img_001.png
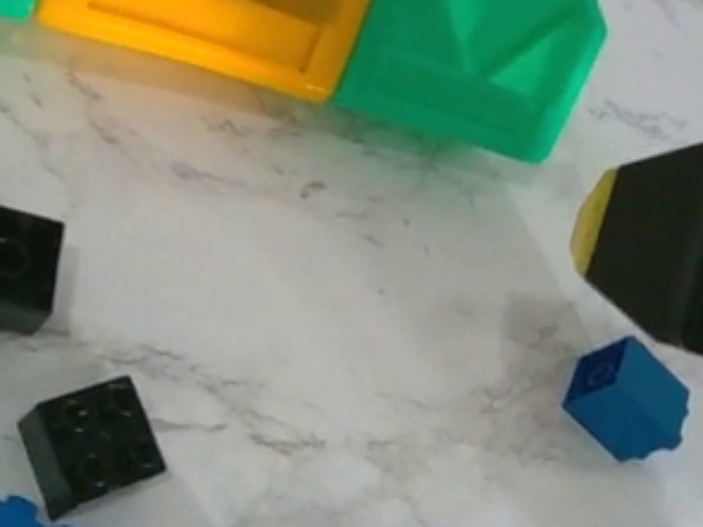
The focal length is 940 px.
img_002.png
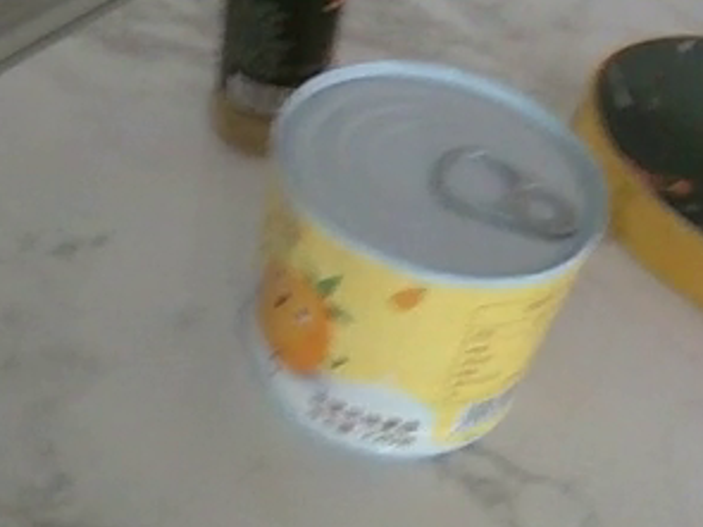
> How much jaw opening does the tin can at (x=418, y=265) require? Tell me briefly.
Maybe 6.9 cm.
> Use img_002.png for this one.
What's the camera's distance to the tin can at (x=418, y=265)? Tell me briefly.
18.5 cm.
